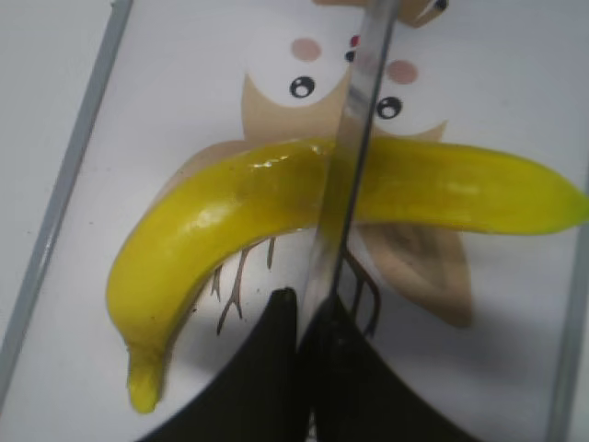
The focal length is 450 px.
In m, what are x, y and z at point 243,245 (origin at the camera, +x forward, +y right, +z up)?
(0.161, -0.019, -0.013)

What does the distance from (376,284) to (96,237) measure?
118 mm

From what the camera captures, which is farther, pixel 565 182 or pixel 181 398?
pixel 181 398

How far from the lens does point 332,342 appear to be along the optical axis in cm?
9.1

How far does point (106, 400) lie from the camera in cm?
18.5

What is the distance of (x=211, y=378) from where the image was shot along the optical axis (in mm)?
184

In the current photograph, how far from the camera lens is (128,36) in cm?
19.4

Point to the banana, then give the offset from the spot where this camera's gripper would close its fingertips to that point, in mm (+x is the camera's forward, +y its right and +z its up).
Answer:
(230, 212), offset (37, -25, 31)

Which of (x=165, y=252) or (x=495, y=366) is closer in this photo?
(x=165, y=252)

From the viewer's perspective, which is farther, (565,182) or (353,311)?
(353,311)

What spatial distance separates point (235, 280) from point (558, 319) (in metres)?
0.13

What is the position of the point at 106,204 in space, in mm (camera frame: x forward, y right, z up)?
(190, -80, 1)

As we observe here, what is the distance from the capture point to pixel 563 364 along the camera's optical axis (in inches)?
7.21

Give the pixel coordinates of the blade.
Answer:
(354, 137)

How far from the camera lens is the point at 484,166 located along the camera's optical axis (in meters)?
0.16

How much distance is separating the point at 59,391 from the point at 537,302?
0.20 m

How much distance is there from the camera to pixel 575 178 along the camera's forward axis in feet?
0.61

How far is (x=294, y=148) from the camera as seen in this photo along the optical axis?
16.8 centimetres

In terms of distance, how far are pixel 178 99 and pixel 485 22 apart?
133 mm
